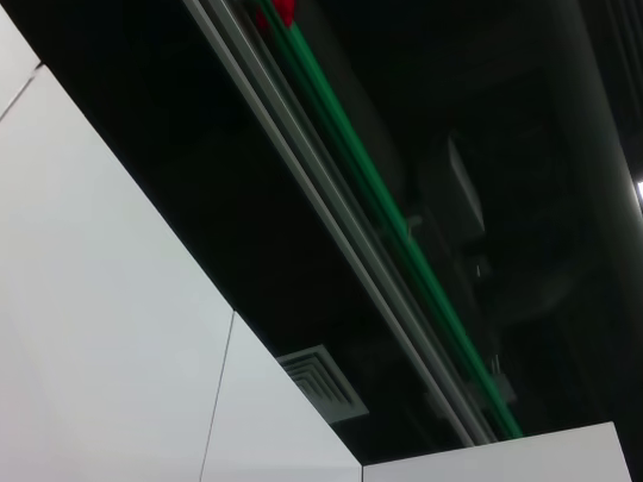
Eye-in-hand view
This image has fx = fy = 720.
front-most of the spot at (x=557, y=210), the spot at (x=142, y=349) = The spot at (x=142, y=349)
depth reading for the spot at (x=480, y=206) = 2.7 m
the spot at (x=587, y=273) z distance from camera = 2.9 m
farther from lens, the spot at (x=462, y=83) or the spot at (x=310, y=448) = The spot at (x=462, y=83)
